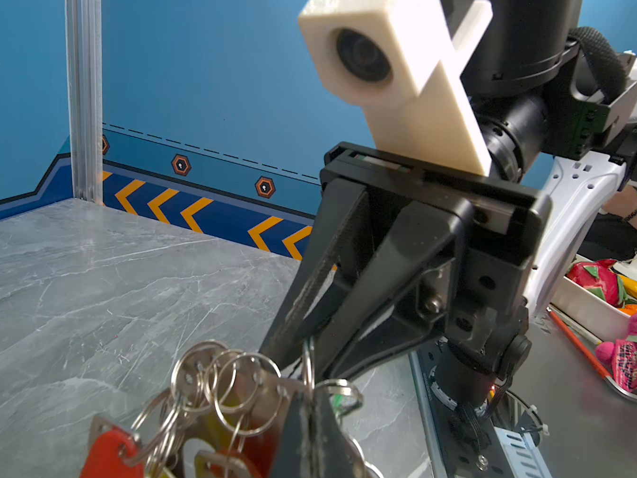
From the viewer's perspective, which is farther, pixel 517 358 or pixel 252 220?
pixel 252 220

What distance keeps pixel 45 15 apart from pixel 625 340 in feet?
3.78

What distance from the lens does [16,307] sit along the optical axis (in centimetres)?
37.9

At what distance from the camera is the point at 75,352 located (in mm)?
347

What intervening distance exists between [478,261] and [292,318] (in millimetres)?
82

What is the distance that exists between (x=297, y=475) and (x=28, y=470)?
1.026ft

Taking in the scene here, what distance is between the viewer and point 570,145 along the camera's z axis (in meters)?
0.20

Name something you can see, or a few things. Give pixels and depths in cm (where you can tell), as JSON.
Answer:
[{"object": "keyring", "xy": [214, 368]}, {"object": "gray table", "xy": [14, 315], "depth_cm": 36.7}]

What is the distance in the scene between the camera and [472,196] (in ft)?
0.42

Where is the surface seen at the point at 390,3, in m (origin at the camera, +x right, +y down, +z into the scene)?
(0.017, -0.052, 0.073)

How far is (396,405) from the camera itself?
1.285 ft

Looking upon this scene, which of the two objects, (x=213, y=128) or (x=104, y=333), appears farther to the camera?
(x=213, y=128)

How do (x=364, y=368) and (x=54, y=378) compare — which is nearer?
(x=364, y=368)

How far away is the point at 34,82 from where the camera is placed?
0.56 metres

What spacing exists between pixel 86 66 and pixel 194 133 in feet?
0.80

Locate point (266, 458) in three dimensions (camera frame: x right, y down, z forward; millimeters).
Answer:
(-16, 62, 98)

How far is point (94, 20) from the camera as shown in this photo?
0.61 meters

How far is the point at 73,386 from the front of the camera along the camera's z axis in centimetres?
31.3
